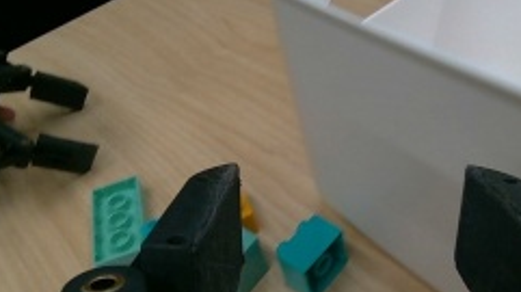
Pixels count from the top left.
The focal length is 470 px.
Not the length, the width: how wide is the teal block?
Answer:
Around 4.1 cm
